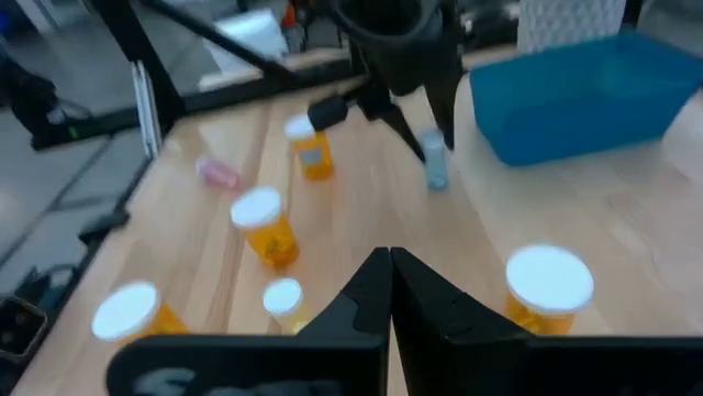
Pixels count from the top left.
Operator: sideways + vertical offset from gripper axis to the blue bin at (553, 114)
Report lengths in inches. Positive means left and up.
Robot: (-6.8, 0.6)
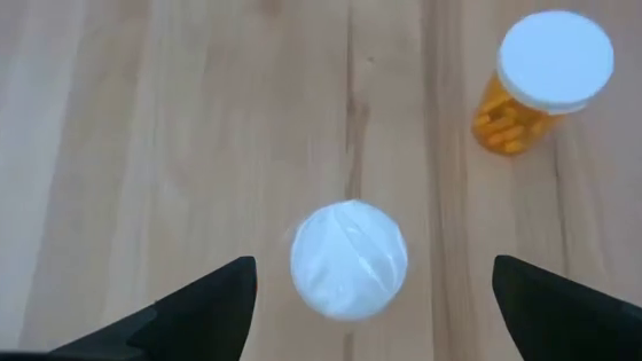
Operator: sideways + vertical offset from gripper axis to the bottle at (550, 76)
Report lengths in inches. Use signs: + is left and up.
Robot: (-2.9, 2.2)
